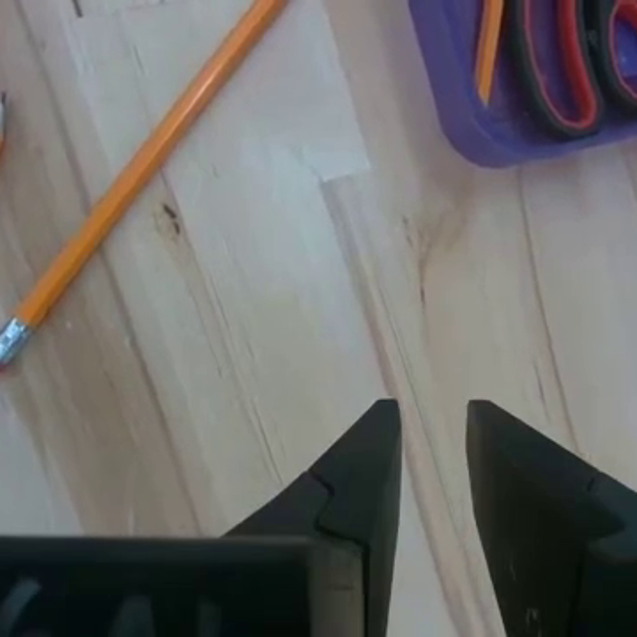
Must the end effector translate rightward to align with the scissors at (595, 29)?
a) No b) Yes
b
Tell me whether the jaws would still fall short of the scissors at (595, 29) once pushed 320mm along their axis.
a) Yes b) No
b
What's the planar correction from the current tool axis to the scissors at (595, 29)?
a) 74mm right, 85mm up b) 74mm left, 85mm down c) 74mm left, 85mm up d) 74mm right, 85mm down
a
